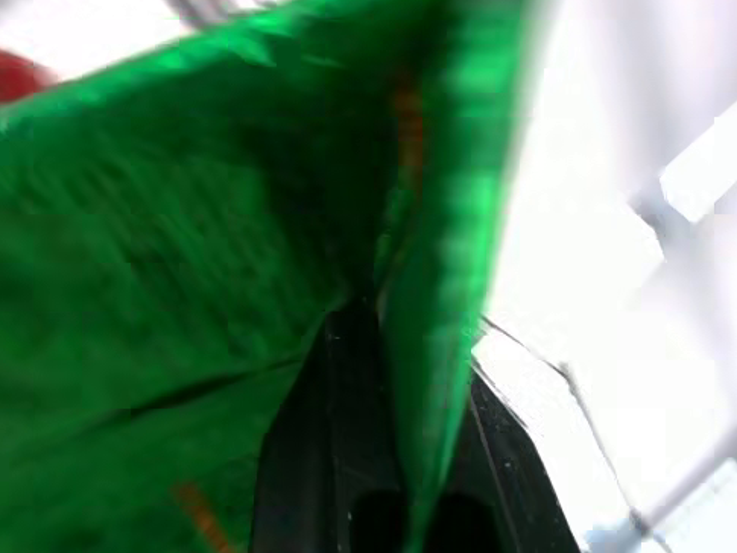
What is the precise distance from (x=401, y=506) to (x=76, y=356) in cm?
6.3

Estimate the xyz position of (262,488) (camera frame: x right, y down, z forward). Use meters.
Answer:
(-0.012, 0.023, 0.064)

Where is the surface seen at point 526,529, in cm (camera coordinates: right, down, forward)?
(1.6, 2.6, 6.1)

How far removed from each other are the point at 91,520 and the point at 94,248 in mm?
64

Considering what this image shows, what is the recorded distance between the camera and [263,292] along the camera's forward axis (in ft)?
0.322

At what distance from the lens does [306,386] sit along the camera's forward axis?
0.075 meters

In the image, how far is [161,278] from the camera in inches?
3.60

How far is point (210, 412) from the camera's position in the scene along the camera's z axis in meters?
0.110

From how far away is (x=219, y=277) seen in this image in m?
0.095

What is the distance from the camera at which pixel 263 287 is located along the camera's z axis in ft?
0.320

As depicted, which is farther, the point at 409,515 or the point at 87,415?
the point at 87,415

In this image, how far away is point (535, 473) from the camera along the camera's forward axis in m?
0.067

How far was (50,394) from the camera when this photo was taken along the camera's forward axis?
0.099 metres

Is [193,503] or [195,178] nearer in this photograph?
[195,178]

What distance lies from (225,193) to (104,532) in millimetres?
79

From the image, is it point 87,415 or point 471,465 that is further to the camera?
point 87,415

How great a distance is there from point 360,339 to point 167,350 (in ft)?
0.129

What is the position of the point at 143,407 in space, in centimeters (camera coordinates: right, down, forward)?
(-4.1, 2.4, 10.6)

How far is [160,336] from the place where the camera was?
3.87 inches

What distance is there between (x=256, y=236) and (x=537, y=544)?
0.189 feet
